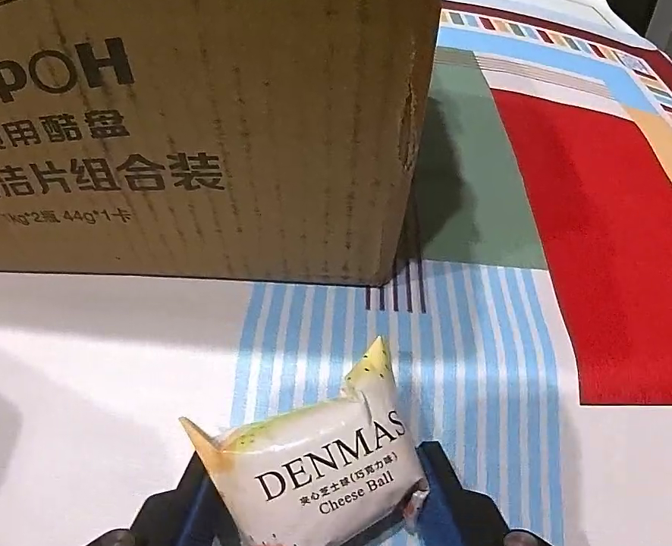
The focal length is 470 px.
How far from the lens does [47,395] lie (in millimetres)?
127

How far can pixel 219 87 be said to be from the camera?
91 millimetres

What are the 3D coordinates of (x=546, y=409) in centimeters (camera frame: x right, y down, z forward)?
(6.6, 4.0, 13.0)

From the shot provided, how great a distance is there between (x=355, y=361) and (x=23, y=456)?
110 mm

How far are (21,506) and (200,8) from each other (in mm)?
140

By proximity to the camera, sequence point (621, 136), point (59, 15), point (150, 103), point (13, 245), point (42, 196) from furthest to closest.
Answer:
point (621, 136) → point (13, 245) → point (42, 196) → point (150, 103) → point (59, 15)

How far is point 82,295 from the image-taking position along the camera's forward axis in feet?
0.492

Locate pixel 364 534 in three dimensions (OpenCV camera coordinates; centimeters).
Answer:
(0.8, 6.7, 10.8)

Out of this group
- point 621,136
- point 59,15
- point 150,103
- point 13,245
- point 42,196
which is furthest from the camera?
point 621,136

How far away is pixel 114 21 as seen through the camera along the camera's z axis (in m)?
0.076

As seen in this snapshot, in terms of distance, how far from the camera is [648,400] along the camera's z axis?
13.1cm

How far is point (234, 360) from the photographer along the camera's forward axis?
0.450 feet

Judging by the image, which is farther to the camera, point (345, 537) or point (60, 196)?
point (60, 196)

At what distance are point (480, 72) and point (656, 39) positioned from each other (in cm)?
244.2

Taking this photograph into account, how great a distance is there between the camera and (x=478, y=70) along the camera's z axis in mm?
258

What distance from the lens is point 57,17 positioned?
73mm

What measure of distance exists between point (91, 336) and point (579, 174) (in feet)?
0.716

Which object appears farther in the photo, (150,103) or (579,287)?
(579,287)

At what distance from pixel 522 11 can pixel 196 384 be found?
401 mm

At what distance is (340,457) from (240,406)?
0.147 feet

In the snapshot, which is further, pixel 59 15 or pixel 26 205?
pixel 26 205

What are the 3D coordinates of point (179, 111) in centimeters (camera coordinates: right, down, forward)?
(-3.4, -3.7, 9.7)

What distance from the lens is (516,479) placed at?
4.59 inches
